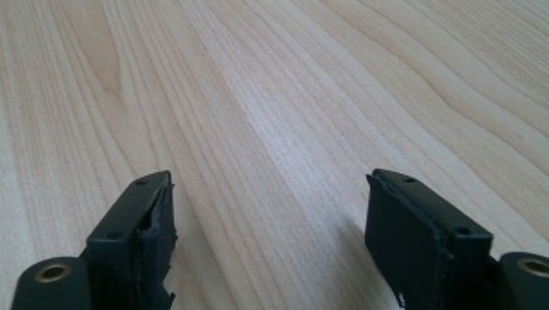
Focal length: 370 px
nearer to lens (the surface at (x=270, y=275) / the surface at (x=445, y=113)) ... the surface at (x=270, y=275)
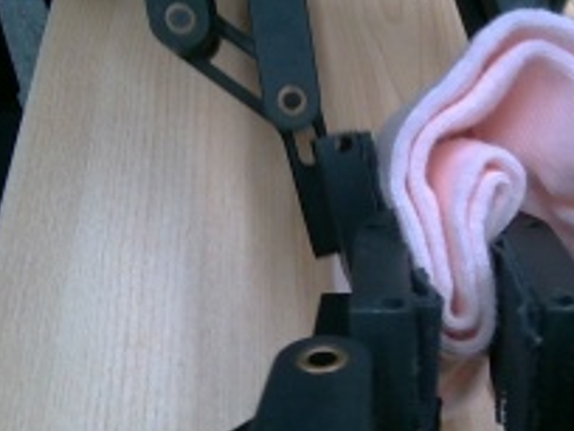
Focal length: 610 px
nearer to lens (the surface at (x=206, y=7) / the surface at (x=572, y=373)) ... the surface at (x=572, y=373)
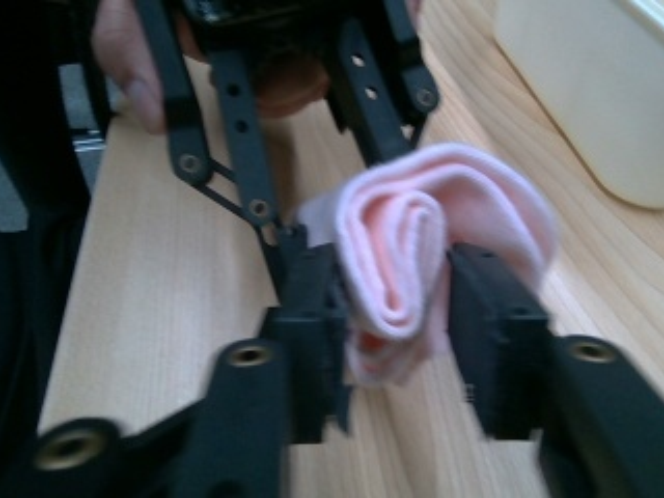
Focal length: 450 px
nearer to lens (the surface at (x=299, y=71) / the surface at (x=418, y=301)) ... the surface at (x=418, y=301)
